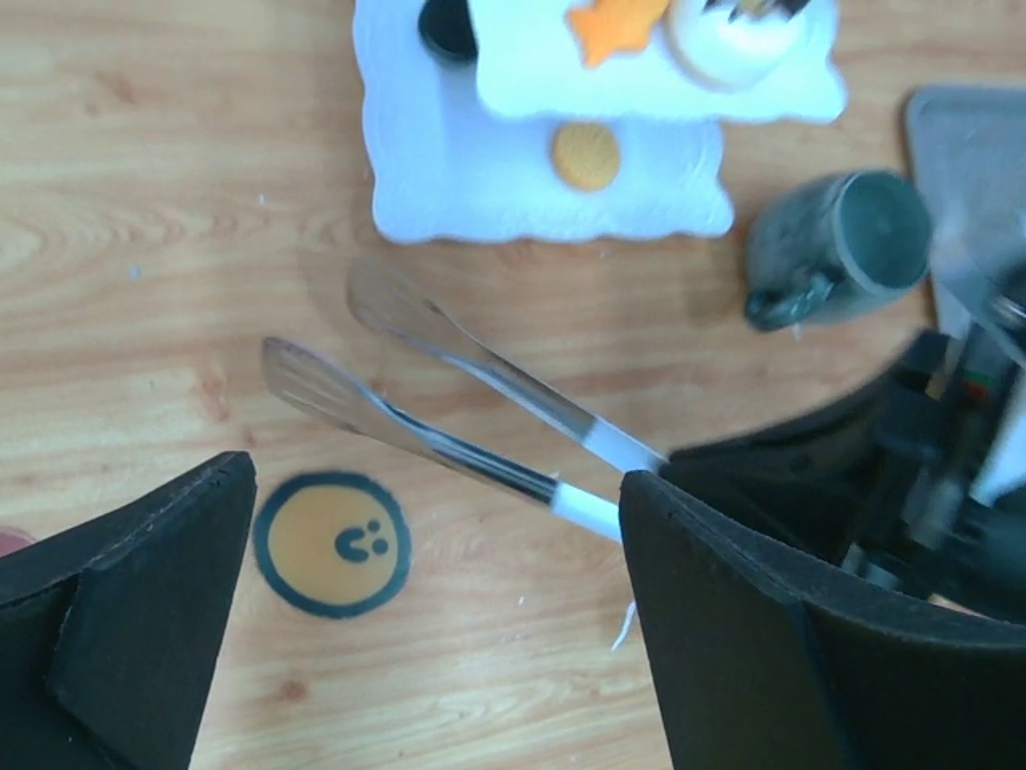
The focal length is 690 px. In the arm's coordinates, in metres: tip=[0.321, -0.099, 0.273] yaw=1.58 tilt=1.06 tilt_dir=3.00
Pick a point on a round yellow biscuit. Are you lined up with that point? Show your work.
Round yellow biscuit: at (584, 151)
Going straight down, the gripper lands at: (321, 493)
Error right in the picture ≈ 0.157 m
Error up in the picture ≈ 0.223 m
Picture right, in the arm's axes = (cos(yaw), sin(yaw)) = (cos(1.58), sin(1.58)) = (-0.009, 1.000)
Picture up, in the arm's axes = (-sin(yaw), cos(yaw)) = (-1.000, -0.009)
Move = error right · picture right + error up · picture up = 0.157 · (-0.009, 1.000) + 0.223 · (-1.000, -0.009) = (-0.224, 0.155) m
Goal = tip + move = (0.321, -0.099) + (-0.224, 0.155) = (0.097, 0.056) m
Length of the move = √((-0.224)² + 0.155²) = 0.272 m
Lined up (within 0.02 m)? 0.272 ≥ 0.02, so no
